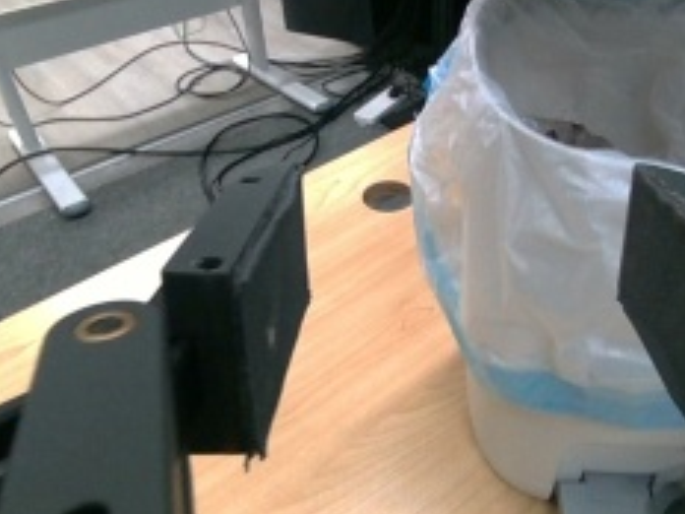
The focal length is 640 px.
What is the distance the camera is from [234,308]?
79mm

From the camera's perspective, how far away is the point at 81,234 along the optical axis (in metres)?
1.633

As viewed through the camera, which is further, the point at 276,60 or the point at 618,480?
the point at 276,60

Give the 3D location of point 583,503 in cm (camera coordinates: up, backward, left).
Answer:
(-13.3, -33.7, -12.9)

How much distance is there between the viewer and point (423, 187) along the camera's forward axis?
32.1cm

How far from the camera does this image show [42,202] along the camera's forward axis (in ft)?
5.725

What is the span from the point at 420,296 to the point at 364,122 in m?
1.479

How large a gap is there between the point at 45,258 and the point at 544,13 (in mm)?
1475

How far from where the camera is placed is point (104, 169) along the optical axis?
1843 millimetres

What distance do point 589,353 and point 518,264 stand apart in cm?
5.4

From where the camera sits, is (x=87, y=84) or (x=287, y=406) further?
(x=87, y=84)

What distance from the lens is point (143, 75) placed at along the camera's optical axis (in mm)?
2277

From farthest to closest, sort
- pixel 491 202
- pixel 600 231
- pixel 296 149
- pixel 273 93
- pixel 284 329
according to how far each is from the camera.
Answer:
pixel 273 93 → pixel 296 149 → pixel 491 202 → pixel 600 231 → pixel 284 329

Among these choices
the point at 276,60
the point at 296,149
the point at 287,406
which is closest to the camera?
the point at 287,406

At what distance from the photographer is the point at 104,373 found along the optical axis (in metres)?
0.069

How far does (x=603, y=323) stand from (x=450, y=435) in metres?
0.193

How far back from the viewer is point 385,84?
2089mm

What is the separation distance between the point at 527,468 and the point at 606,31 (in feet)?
0.811

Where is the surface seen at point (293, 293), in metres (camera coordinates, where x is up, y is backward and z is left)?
(-0.006, -0.105, 0.007)

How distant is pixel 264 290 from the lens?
3.48 inches

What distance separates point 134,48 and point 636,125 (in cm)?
240.9

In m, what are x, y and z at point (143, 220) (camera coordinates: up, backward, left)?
(0.094, -1.653, 0.484)

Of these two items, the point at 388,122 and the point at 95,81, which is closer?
the point at 388,122
